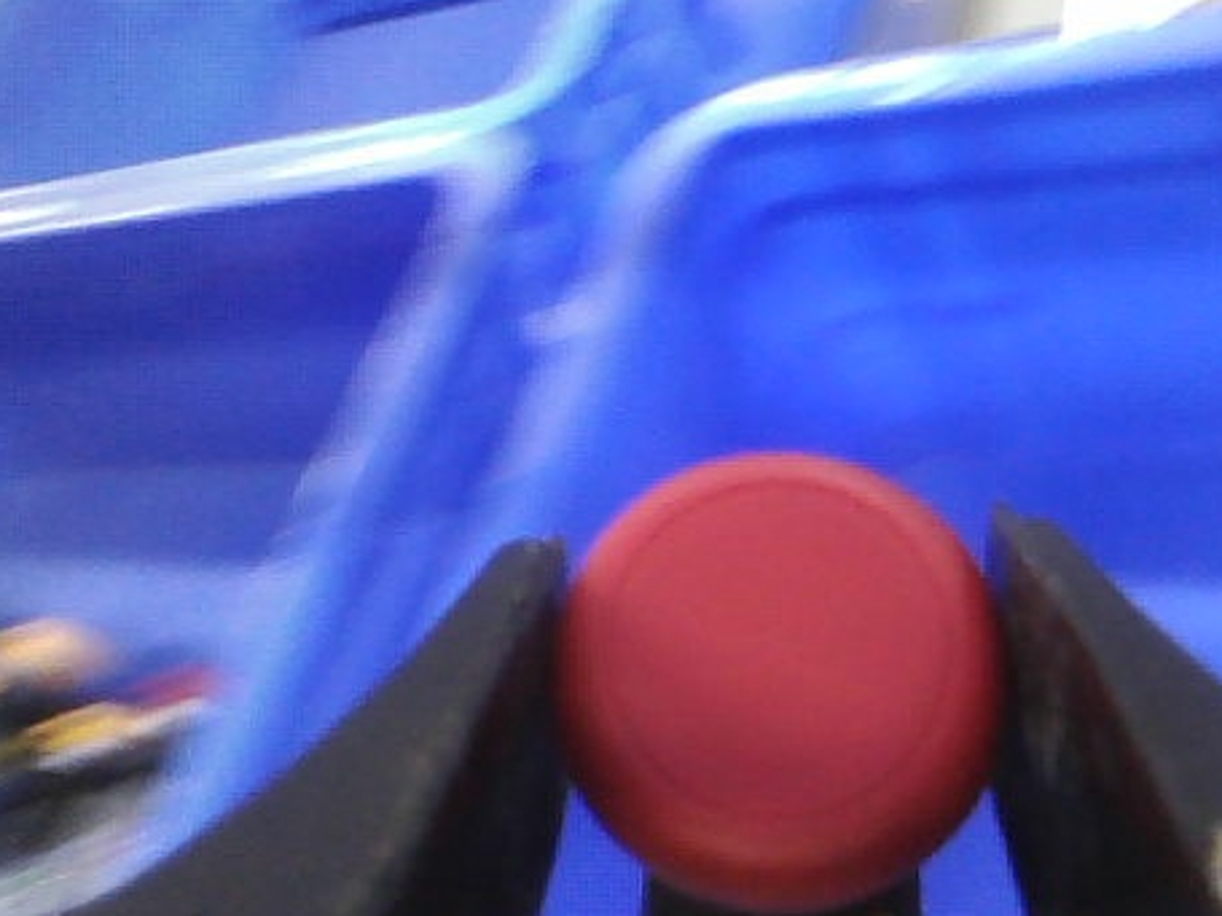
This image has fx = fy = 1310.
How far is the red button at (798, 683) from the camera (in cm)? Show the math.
Physical size ≈ 3.4 cm
Opposite edges: (559, 683), (1000, 683)
Apparent size = 1000 − 559 = 441 px
Depth = focal length × physical size ÷ apparent size = 1310 × 3.4 ÷ 441 = 10.1 cm
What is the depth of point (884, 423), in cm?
41.1
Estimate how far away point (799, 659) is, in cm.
9.9
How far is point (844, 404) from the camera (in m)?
0.399
